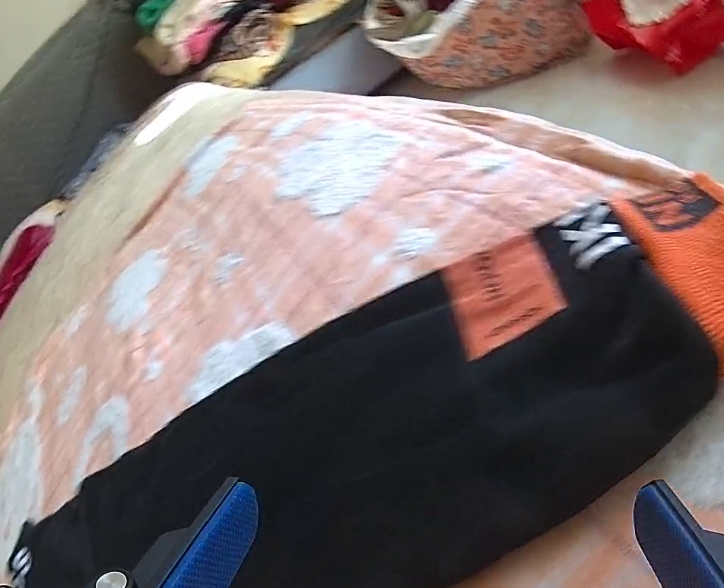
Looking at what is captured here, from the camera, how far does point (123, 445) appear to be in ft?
0.96

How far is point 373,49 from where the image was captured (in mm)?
1423

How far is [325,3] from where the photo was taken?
1.33 metres

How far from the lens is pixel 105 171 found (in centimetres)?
123.4

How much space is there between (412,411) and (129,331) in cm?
32.3

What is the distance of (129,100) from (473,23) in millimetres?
1377

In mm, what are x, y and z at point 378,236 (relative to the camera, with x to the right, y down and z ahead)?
(8, -31, 254)

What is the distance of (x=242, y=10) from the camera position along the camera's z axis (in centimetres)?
128.7

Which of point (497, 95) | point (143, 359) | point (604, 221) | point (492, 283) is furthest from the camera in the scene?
point (497, 95)

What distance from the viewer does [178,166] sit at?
0.65 metres

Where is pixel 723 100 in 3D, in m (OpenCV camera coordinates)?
(0.815, -0.505, 0.793)

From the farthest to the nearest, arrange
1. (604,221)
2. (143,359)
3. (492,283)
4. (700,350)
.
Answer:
1. (143,359)
2. (492,283)
3. (604,221)
4. (700,350)

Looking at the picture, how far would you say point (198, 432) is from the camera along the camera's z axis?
23.1cm

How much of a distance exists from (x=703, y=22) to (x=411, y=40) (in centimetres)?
78.0

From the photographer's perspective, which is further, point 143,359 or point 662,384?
point 143,359

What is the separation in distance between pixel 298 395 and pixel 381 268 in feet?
0.25

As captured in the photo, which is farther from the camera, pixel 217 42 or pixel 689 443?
pixel 217 42

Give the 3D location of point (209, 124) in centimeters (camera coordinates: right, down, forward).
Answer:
(-25.9, -28.3, 71.4)

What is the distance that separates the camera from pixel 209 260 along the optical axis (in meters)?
0.37

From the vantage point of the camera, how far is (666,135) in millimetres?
826

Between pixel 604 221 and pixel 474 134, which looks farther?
pixel 474 134

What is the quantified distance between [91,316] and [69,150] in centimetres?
153.5

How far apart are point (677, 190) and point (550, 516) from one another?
0.14 meters
